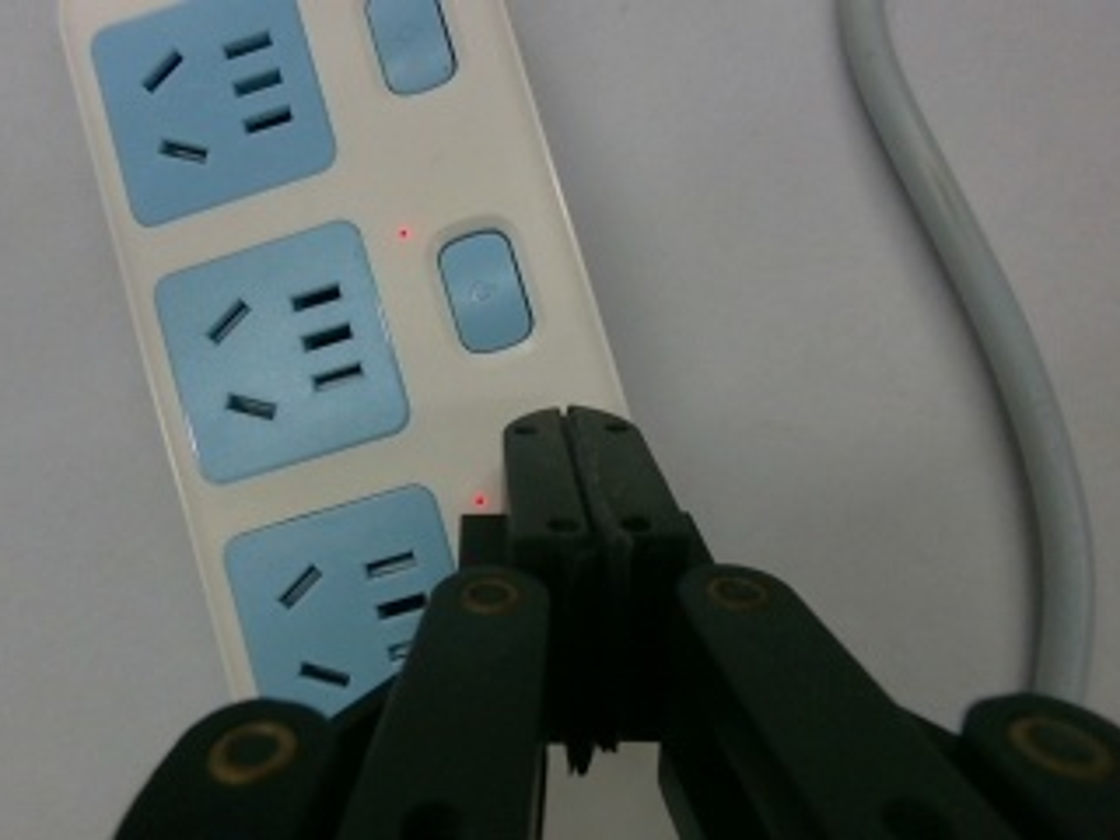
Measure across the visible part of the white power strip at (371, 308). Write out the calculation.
True size: about 7.0 cm
Opposite edges: (145, 370), (577, 252)
Apparent size = sqrt((577 - 145)^2 + (370 - 252)^2) = 448 px
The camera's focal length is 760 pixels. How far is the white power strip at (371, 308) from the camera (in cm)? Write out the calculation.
Distance from the camera = focal length * true size / apparent size = 760 * 7.0 / 448 = 11.9 cm
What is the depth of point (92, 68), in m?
0.123
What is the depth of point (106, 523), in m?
0.149
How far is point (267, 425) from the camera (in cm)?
11.7
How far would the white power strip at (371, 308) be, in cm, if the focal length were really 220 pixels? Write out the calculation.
Distance from the camera = focal length * true size / apparent size = 220 * 7.0 / 448 = 3.4 cm
